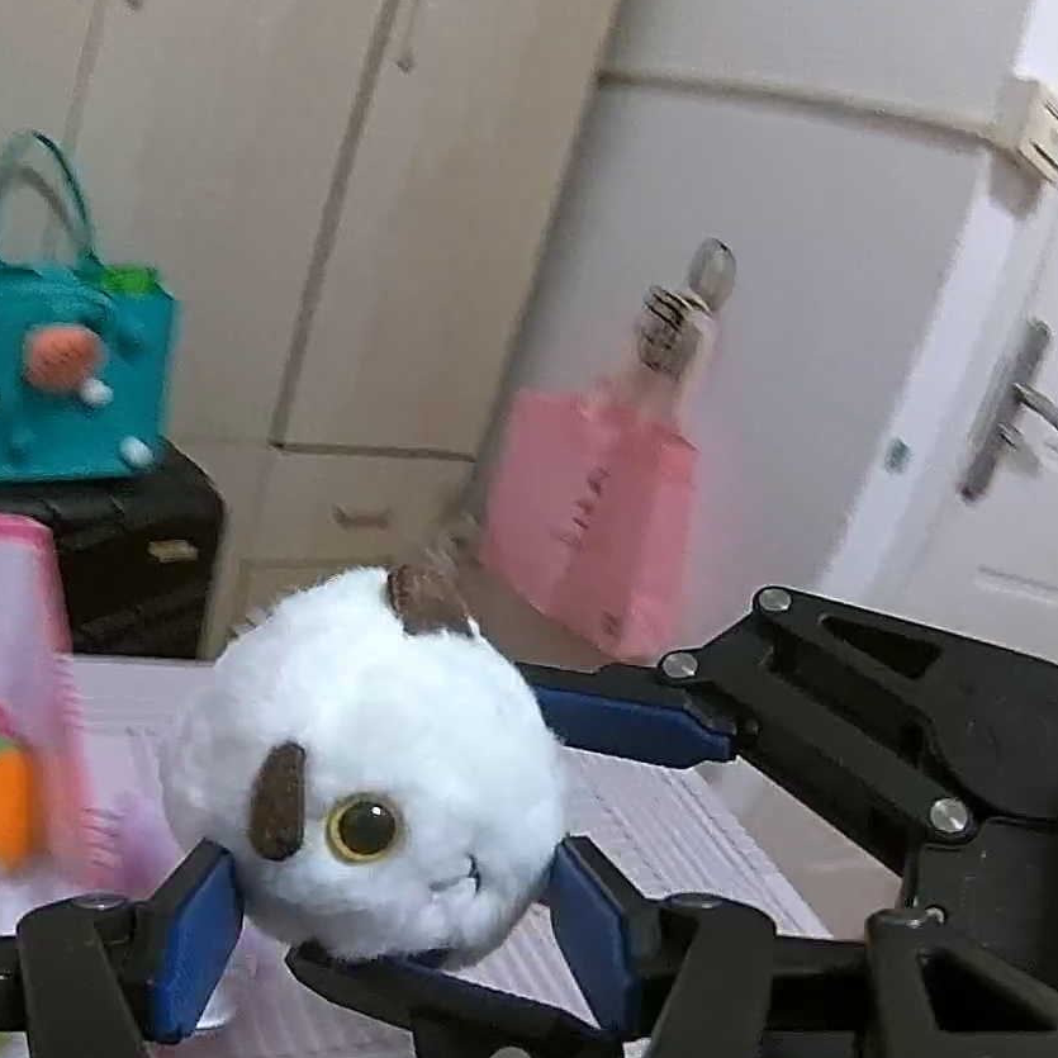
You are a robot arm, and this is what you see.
> For grasp planning purposes, which is wider in reality, the teal bag @ (22, 371) or the white plush toy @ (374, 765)?
[A] the teal bag
[B] the white plush toy
[A] the teal bag
> To get to the white plush toy, which way along the depth axis does the teal bag @ (22, 371) move, closer to the camera or farther from it?
[A] closer
[B] farther
[A] closer
> To end up at the black suitcase @ (134, 542), should the white plush toy be nudged left or right?
[A] right
[B] left
[B] left
> The white plush toy is fixed in place; which horizontal direction should the teal bag @ (22, 371) be shifted to reach it?
[A] right
[B] left
[A] right
> To be at the black suitcase @ (134, 542), must the white plush toy go farther from the camera or closer to it?
[A] closer
[B] farther
[B] farther
